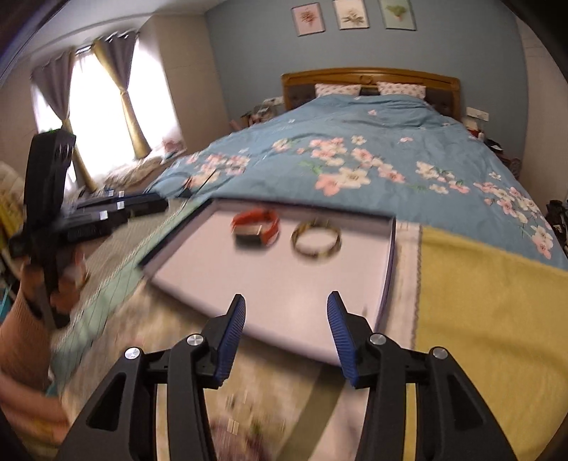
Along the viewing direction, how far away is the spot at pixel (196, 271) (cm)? 27.2 cm, roughly.
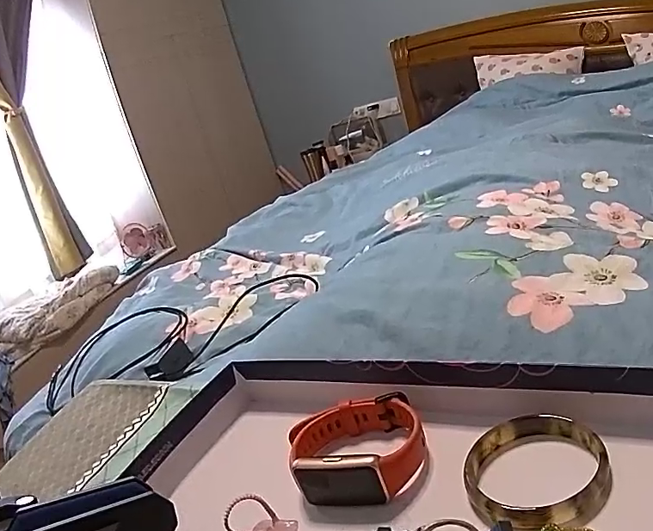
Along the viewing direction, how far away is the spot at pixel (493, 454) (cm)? 21.7 cm, roughly.
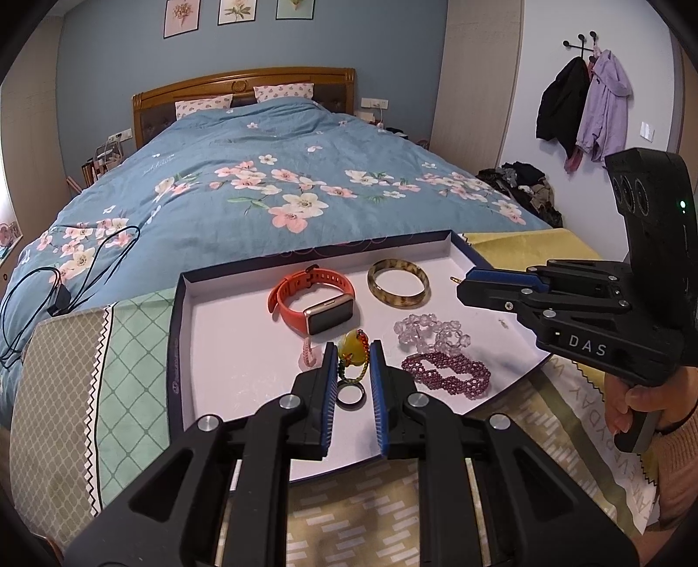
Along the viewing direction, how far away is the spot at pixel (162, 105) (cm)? 130.1 cm, roughly.
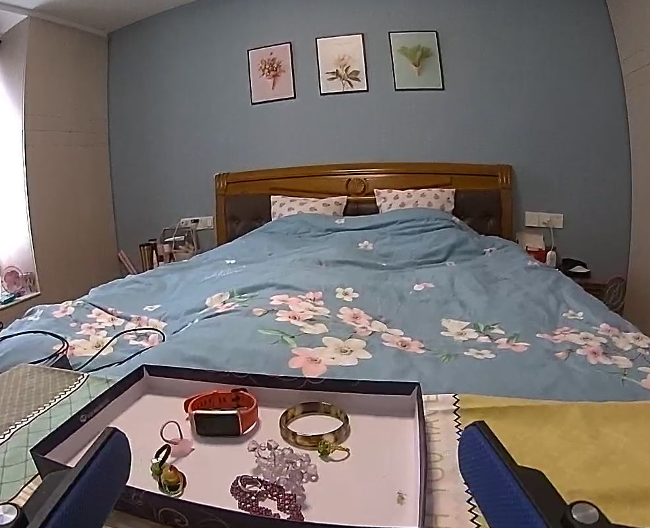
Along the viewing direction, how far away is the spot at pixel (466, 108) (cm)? 219.5 cm, roughly.
